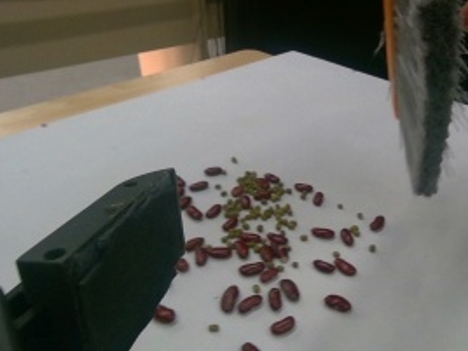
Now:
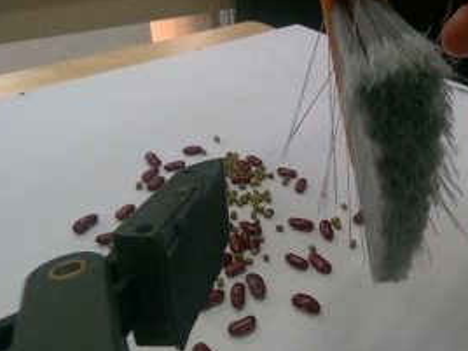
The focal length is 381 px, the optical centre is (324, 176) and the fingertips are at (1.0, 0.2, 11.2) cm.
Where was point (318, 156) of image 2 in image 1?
[332, 171]
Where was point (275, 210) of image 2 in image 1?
[297, 222]
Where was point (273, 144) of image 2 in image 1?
[287, 162]
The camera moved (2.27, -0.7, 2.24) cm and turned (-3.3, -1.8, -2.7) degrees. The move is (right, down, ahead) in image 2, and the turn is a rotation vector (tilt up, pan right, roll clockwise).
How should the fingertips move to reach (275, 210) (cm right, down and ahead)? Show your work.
In image 1: (297, 222)
Lens distortion: small
With the camera's turn undone = (297, 222) rotated by (3.3, 1.8, 2.7) degrees = (308, 199)
Parallax in x = 308 - 275 = 33 px
Pixels from centre = 308 - 324 = -16 px
Depth = (focal length × move right - pixels from centre × move ahead) / parallax = (381 × 2.27 - (-16) × 2.24) / 33 = (864.87 - (-35.84)) / 33 = 900.71 / 33 = 27.3 cm
Right of the camera = (x - centre x) × depth / focal length = (275 - 324) × 27.3 / 381 = -3.5 cm
Down from the camera = (y - centre y) × depth / focal length = (210 - 176) × 27.3 / 381 = 2.4 cm
Offset = (right, down, depth) - fingertips = (-3.5, 2.4, 27.3) - (1.0, 0.2, 11.2) = (-4.5, 2.2, 16.1) cm
Between the fingers? no
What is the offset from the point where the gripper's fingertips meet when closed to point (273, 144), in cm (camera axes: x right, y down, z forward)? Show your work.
In image 1: (287, 162)
Lens distortion: small
With the camera's turn undone = (287, 162) rotated by (3.3, 1.8, 2.7) degrees = (300, 139)
Parallax in x = 300 - 273 = 27 px
Pixels from centre = 300 - 324 = -24 px
Depth = (focal length × move right - pixels from centre × move ahead) / parallax = (381 × 2.27 - (-24) × 2.24) / 27 = (864.87 - (-53.76)) / 27 = 918.63 / 27 = 34.0 cm
Right of the camera = (x - centre x) × depth / focal length = (273 - 324) × 34.0 / 381 = -4.6 cm
Down from the camera = (y - centre y) × depth / focal length = (144 - 176) × 34.0 / 381 = -2.9 cm
Offset = (right, down, depth) - fingertips = (-4.6, -2.9, 34.0) - (1.0, 0.2, 11.2) = (-5.6, -3.1, 22.8) cm
Between the fingers? no
